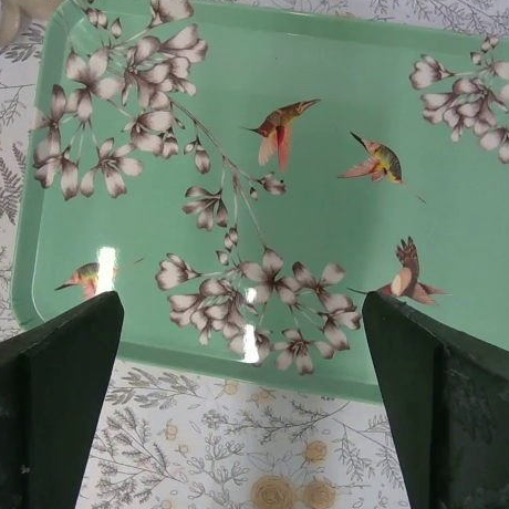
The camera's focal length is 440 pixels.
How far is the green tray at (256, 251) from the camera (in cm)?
37.1
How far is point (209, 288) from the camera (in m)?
0.377
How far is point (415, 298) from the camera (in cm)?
36.6
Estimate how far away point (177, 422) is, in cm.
38.6
